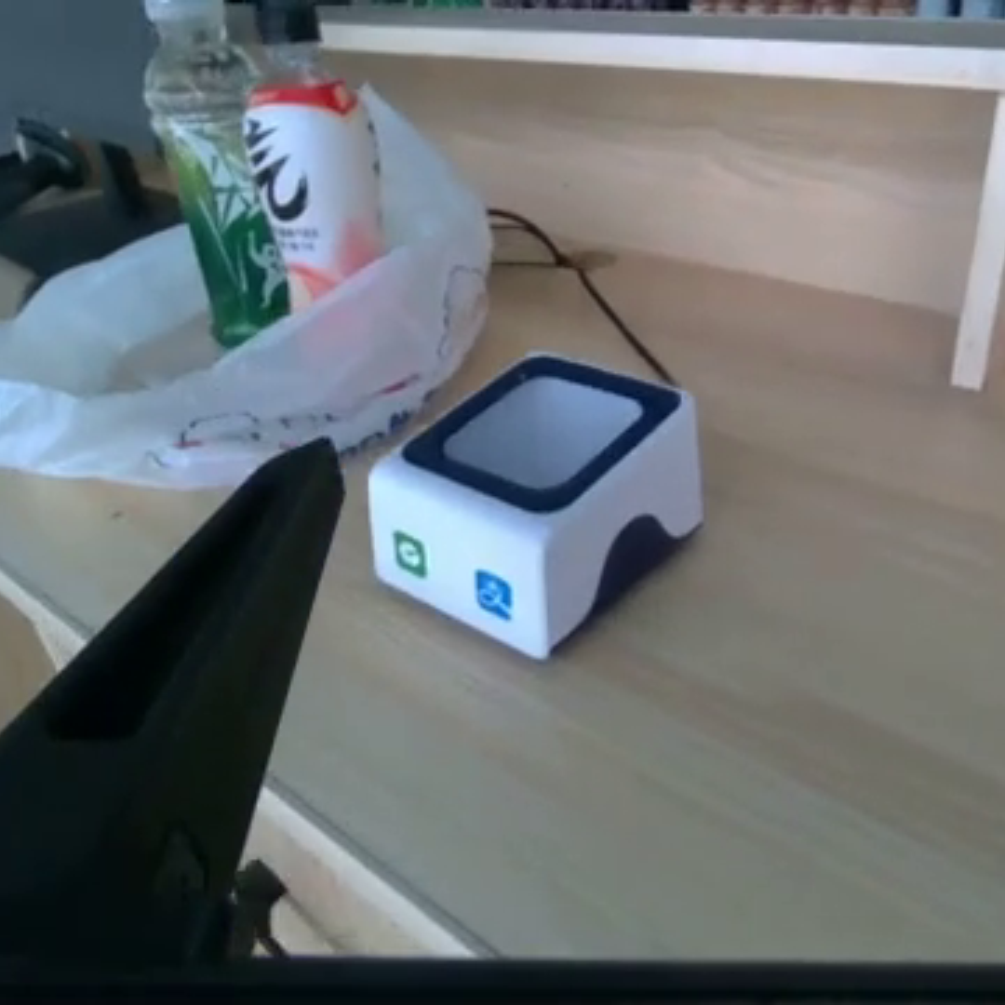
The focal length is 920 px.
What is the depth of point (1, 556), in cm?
41.6
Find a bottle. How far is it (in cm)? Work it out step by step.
Pixel: (311, 135)
Edges: (253, 162), (372, 133)
Size in the image = sqrt((372 - 253)^2 + (162 - 133)^2) = 122 px
Real size ≈ 6.0 cm
Depth = focal length * real size / size in the image = 920 * 6.0 / 122 = 45.2 cm
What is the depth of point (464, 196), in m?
0.55
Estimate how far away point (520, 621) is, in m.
0.33
